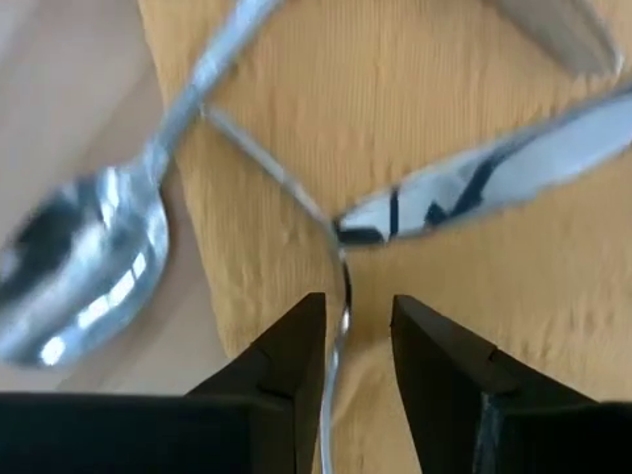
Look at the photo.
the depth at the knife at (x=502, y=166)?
around 133 mm
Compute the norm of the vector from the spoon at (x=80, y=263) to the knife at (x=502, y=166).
around 130 mm
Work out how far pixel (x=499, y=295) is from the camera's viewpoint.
around 135 mm
